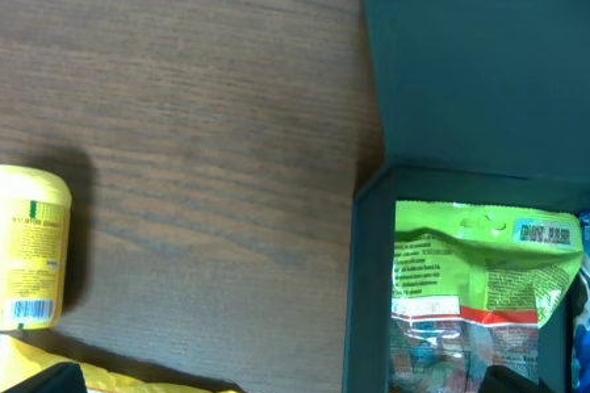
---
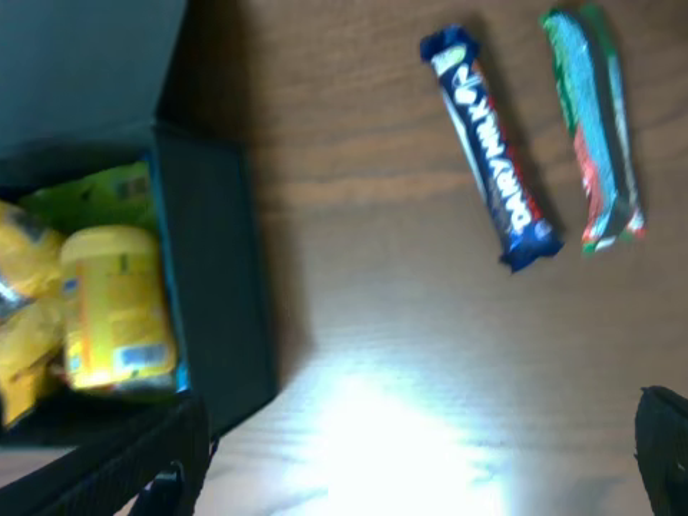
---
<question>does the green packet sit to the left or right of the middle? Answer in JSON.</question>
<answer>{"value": "right"}</answer>
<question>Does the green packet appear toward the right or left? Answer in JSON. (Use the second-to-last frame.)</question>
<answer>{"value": "right"}</answer>
